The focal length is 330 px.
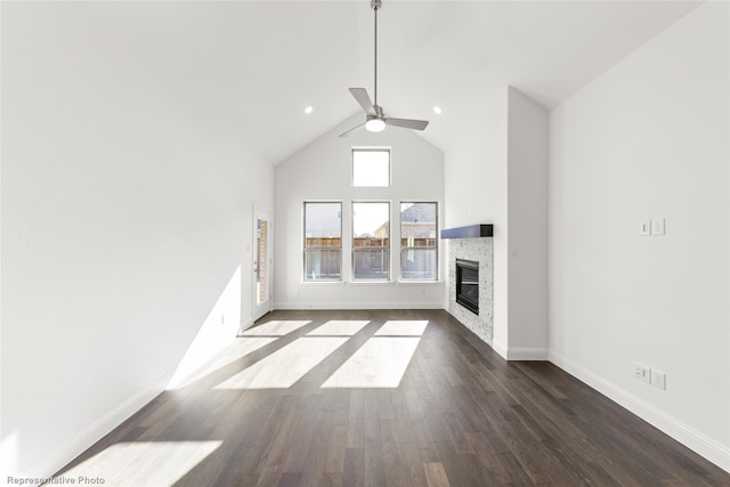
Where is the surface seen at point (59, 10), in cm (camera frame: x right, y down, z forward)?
(-172, -131, 185)

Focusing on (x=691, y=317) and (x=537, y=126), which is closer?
(x=691, y=317)

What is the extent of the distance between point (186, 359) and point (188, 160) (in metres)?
2.00

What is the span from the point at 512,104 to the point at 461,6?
3.95 feet

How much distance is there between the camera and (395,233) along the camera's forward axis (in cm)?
657

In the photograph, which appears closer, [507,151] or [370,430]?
[370,430]

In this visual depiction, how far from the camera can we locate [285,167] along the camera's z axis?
6.48 meters

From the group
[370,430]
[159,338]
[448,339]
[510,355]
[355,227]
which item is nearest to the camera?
[370,430]

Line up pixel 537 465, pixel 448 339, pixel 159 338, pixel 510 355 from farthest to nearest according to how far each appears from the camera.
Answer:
pixel 448 339, pixel 510 355, pixel 159 338, pixel 537 465

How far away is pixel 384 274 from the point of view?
6.64m

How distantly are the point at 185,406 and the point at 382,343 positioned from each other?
2.36m

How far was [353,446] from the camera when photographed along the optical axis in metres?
2.12

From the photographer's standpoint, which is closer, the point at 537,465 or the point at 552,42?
the point at 537,465

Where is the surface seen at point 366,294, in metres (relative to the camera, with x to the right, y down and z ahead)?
(0.03, 1.02, 6.53)

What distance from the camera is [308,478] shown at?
1.82 metres

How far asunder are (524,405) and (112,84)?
3.90 meters

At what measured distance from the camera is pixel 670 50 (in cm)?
231

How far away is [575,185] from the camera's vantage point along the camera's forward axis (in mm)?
3275

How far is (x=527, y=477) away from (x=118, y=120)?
3.48 metres

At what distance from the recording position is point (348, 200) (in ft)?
21.4

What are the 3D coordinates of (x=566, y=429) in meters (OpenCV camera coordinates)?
(1.41, 1.31, 2.30)

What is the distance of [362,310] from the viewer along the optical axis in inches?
250

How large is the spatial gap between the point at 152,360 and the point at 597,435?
3413mm
